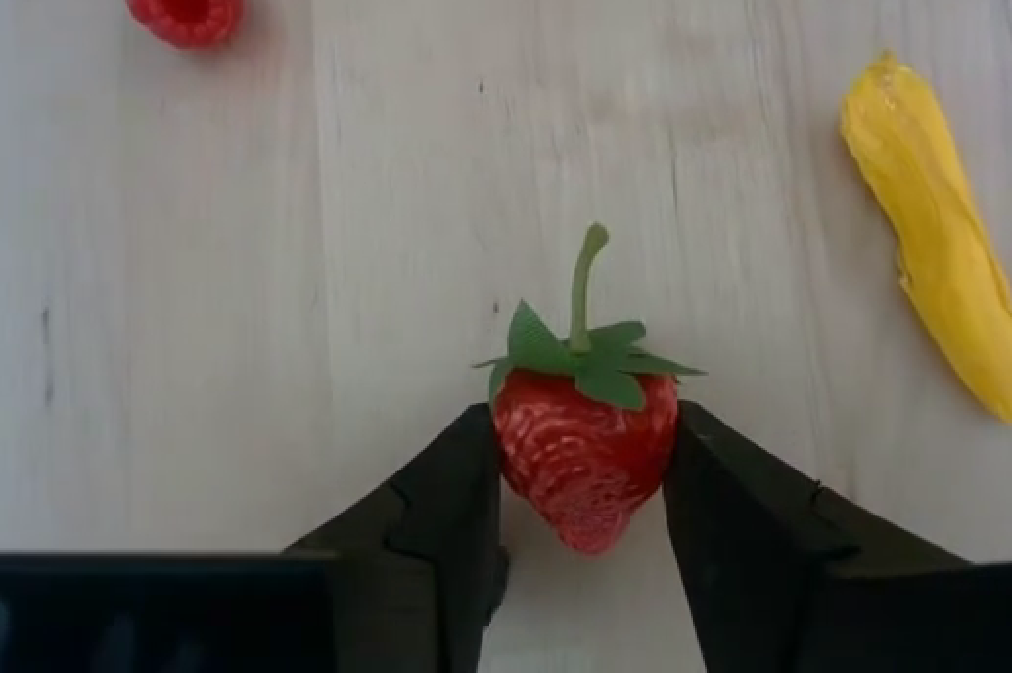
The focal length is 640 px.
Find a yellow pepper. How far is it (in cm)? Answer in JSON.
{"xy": [897, 134], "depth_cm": 11.4}
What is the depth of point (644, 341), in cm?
12.5
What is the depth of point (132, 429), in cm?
13.8
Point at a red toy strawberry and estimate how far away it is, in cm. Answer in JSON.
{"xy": [584, 390], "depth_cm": 9.2}
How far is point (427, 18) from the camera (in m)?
0.140
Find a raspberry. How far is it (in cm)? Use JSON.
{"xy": [183, 0], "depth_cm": 13.1}
